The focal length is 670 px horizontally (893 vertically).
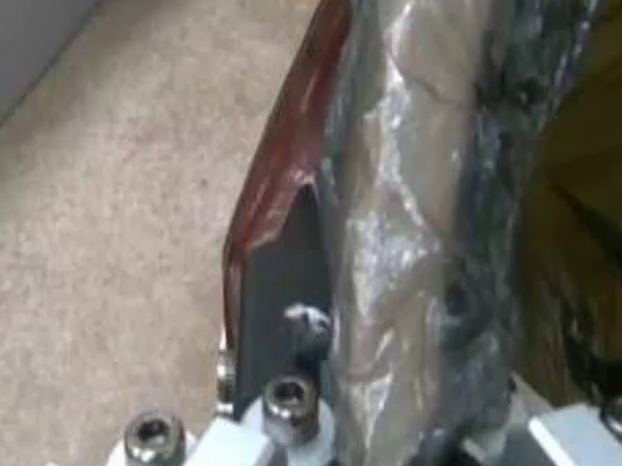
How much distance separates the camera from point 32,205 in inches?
24.02

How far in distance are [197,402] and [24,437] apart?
0.129m

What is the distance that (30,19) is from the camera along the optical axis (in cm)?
66.6

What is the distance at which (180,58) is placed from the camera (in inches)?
29.47

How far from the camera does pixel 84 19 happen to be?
77.0cm

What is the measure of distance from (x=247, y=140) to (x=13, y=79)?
248 millimetres

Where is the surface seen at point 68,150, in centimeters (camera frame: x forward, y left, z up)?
(65.4, 24.4, 6.2)

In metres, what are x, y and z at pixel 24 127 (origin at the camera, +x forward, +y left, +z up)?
(0.669, 0.297, 0.082)

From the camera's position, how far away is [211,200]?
2.053 feet

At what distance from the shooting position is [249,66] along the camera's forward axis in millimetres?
743

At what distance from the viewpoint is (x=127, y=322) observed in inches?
21.34

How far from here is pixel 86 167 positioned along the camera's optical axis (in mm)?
643

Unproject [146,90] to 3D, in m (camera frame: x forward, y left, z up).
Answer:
(0.714, 0.179, 0.117)

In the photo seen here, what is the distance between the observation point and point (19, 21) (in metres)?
0.645

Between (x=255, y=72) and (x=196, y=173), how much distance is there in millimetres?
137
